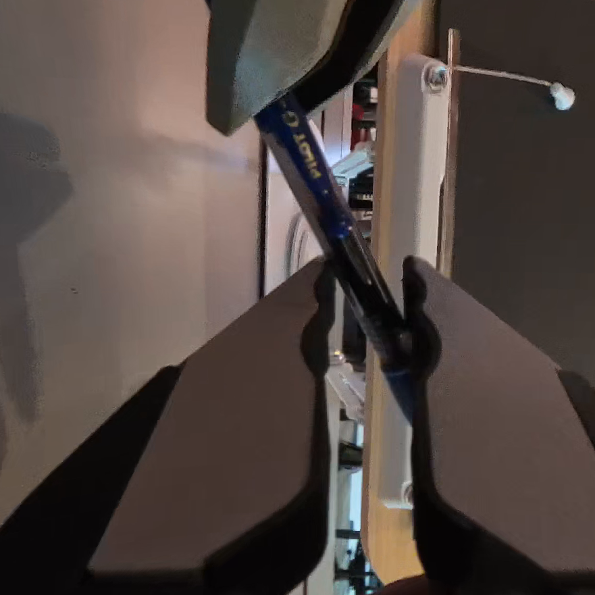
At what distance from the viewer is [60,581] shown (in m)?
0.066

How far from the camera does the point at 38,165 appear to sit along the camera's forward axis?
0.460 ft

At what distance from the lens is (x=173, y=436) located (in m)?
0.084

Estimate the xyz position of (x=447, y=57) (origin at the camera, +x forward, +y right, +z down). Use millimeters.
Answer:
(248, 72, -110)

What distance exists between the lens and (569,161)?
279 mm

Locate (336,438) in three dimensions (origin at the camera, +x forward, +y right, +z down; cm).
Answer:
(50.1, 4.2, 13.3)

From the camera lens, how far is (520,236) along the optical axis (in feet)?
0.900

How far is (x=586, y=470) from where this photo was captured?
70 mm

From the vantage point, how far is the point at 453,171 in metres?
0.257

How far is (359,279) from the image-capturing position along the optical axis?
0.123 meters

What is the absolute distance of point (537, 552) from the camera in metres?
0.061
